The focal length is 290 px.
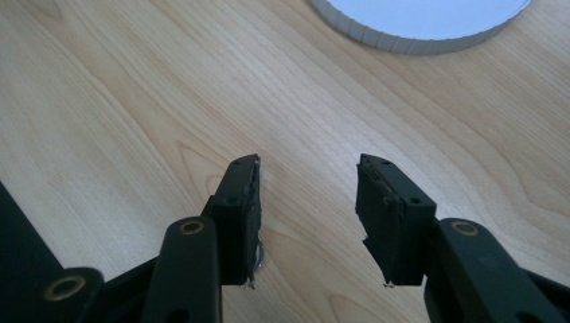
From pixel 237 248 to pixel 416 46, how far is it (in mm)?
172

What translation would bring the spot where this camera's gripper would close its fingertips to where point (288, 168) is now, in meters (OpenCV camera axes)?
(-0.006, -0.004, 0.065)

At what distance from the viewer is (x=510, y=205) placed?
166 millimetres

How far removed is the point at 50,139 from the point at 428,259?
0.748 feet

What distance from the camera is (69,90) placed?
20.0cm

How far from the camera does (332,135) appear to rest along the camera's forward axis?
181mm

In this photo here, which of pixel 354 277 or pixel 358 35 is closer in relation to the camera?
pixel 354 277

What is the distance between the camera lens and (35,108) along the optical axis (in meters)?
0.198

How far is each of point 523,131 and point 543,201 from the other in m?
0.042

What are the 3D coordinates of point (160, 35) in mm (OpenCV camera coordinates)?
(-88, -91, 208)

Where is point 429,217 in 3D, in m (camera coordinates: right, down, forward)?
(0.036, 0.014, 0.072)

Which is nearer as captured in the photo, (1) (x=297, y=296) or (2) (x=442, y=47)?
(1) (x=297, y=296)

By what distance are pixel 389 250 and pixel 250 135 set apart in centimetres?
12.3

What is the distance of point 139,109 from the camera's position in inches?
7.61

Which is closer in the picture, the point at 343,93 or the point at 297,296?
the point at 297,296

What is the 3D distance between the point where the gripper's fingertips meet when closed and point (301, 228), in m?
0.064

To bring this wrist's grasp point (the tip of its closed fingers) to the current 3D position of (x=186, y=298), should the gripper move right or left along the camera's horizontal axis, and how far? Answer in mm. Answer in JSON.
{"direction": "left", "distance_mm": 26}

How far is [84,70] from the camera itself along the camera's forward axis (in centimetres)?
20.4

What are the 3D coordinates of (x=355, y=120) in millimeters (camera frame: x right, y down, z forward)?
(45, -26, 183)

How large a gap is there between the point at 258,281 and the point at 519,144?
0.573 ft

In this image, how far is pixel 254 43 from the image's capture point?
200 mm

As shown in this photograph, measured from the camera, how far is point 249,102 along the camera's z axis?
189 millimetres

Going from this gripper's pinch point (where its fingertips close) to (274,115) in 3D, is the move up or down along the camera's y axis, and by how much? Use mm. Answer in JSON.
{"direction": "up", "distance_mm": 38}

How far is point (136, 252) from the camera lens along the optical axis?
6.67 inches

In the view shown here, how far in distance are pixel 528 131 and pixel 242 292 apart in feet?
0.640
